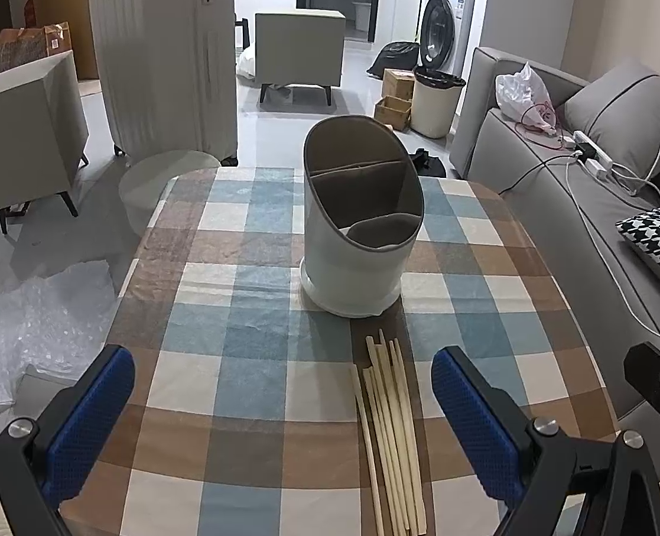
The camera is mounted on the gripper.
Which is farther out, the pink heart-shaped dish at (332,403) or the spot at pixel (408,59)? I can't tell, because I don't see any pink heart-shaped dish.
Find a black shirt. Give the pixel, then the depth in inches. I don't see a black shirt.
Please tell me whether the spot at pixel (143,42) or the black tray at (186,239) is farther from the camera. I can't spot any black tray.
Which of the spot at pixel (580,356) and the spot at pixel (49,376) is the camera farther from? The spot at pixel (49,376).
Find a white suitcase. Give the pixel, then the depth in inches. (170,55), 28.7 in
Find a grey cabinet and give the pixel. (22,137)
